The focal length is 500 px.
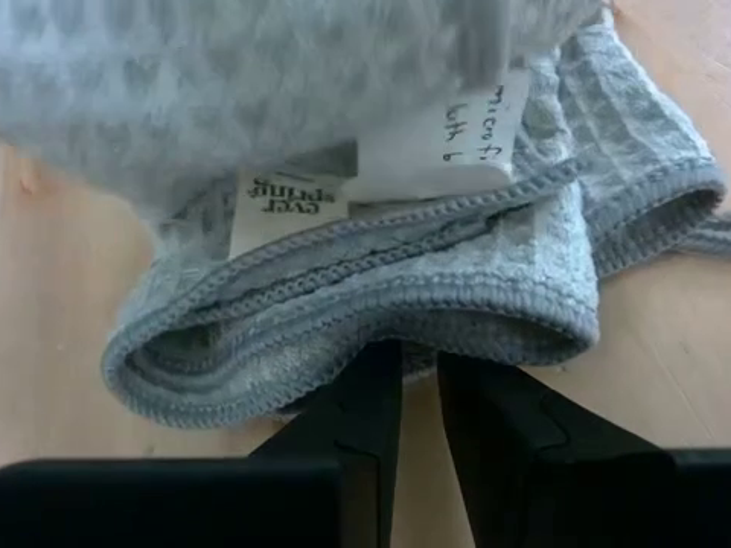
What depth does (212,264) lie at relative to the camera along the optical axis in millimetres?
91

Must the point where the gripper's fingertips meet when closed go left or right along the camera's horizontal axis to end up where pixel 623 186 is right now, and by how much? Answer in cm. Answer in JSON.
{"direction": "right", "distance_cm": 3.3}

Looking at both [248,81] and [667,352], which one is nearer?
[248,81]

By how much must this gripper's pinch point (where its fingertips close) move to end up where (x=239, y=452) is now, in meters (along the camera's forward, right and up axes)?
(0.012, -0.044, -0.025)

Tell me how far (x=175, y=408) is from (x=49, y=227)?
0.116 meters

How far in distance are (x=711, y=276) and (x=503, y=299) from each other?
0.061 meters

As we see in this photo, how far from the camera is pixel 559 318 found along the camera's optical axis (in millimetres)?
74

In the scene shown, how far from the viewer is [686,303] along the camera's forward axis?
10.4cm

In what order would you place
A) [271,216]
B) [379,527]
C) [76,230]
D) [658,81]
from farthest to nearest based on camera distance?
[76,230] > [658,81] > [271,216] > [379,527]

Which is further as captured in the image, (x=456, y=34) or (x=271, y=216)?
(x=271, y=216)

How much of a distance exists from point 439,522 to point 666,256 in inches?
2.99

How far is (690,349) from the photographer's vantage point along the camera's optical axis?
0.100m

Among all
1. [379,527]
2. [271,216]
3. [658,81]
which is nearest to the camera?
[379,527]

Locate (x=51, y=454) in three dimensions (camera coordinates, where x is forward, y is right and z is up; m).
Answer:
(0.137, -0.086, -0.049)

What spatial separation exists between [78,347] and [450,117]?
5.19 inches

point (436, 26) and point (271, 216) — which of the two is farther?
point (271, 216)

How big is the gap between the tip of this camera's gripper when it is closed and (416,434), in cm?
1.7

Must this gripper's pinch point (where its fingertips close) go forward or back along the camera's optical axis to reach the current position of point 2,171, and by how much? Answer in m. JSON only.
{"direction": "forward", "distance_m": 0.094}

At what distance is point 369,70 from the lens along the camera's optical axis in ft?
0.226

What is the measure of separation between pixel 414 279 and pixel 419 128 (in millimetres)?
24

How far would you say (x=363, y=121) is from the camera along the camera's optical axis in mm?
75

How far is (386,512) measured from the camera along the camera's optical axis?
69 mm

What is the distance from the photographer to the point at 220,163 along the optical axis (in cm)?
7.9

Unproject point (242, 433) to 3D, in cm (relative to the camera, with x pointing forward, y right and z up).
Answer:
(12.2, -3.0, -3.9)

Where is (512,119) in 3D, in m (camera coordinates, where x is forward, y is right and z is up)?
(0.078, 0.023, 0.024)

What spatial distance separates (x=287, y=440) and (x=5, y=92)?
0.204ft

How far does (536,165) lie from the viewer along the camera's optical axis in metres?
0.085
